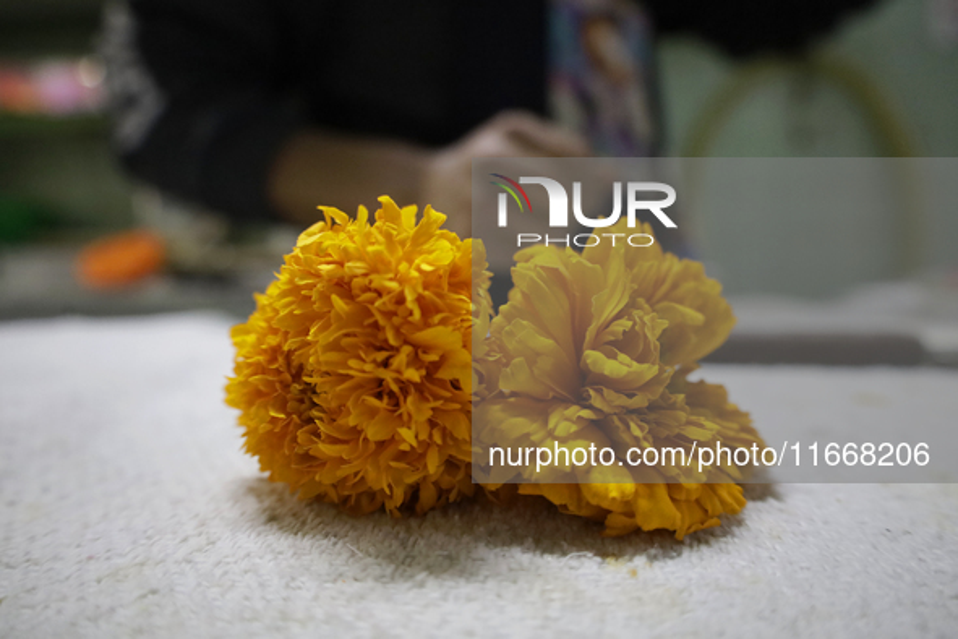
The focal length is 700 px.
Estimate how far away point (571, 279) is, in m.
0.17
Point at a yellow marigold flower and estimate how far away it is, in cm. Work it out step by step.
Location: (363, 364)
Opposite edges: (344, 506), (386, 198)
Apparent size = sqrt((386 - 344)**2 + (506 - 198)**2) = 311 px
Physical size ~ 7.5 cm
Depth = focal length * physical size / apparent size = 700 * 7.5 / 311 = 16.9 cm
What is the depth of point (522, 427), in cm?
16.5
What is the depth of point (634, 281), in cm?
17.4
